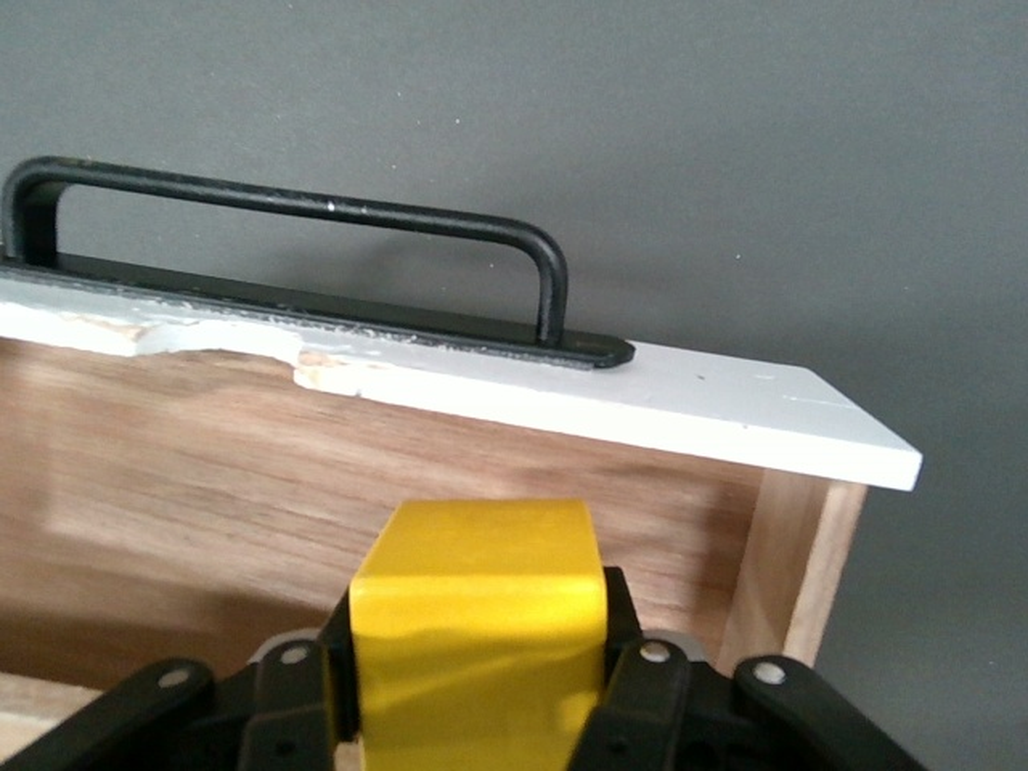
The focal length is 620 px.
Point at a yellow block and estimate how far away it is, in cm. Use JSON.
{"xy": [479, 595], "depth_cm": 11.8}
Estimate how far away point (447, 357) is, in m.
0.155
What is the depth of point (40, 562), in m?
0.248
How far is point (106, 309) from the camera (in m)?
0.151
